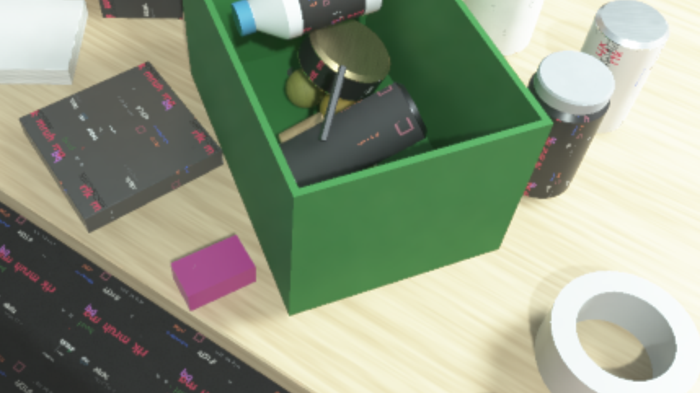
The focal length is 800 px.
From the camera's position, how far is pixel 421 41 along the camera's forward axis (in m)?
0.742

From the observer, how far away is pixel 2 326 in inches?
57.32

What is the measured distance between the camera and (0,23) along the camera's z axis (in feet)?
2.670

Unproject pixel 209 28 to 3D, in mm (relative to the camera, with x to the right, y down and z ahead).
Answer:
(-116, -139, 651)

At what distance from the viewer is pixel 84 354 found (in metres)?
1.438

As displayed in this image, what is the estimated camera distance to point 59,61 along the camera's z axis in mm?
788

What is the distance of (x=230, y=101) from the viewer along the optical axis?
651mm

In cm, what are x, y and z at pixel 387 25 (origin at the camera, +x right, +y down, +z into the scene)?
(3.7, -17.3, 80.6)

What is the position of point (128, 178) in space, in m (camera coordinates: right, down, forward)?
(-0.200, -0.016, 0.708)

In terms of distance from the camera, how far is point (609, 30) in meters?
0.725

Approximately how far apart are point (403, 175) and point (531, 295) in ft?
0.675

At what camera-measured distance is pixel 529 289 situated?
0.702 meters

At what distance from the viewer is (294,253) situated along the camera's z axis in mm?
589
